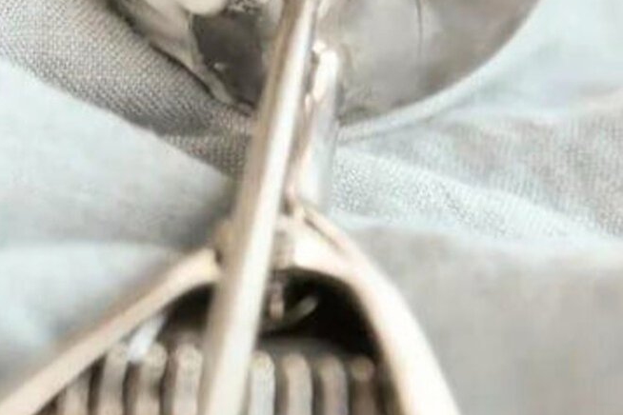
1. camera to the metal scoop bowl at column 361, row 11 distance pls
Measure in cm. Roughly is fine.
40 cm.
